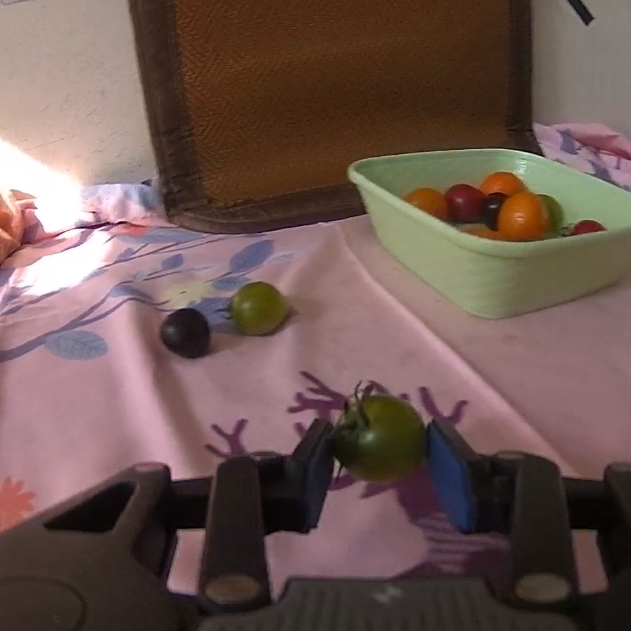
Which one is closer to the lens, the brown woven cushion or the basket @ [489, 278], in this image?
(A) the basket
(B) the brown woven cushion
(A) the basket
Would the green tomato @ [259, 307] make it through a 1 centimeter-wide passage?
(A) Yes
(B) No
(B) No
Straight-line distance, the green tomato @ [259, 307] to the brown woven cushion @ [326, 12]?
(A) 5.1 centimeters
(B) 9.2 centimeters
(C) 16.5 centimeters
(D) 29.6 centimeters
(D) 29.6 centimeters
